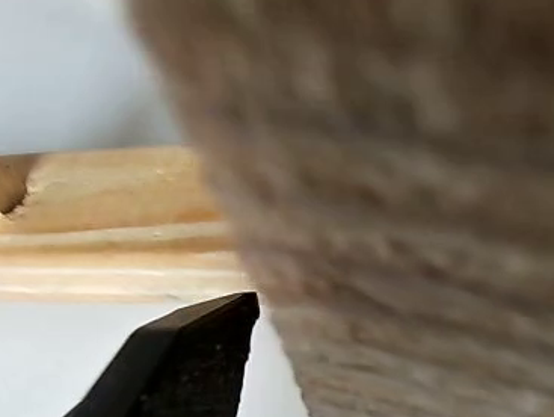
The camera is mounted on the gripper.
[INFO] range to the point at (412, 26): 1.4 inches.
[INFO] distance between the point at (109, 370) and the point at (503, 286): 2.1 inches.
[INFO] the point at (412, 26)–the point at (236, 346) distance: 2.6 inches.
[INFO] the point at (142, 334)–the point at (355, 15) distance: 2.2 inches.
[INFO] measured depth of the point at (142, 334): 2.9 inches.
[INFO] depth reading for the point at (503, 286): 1.7 inches.
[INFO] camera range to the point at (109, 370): 2.6 inches.
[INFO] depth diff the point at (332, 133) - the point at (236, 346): -1.7 inches.
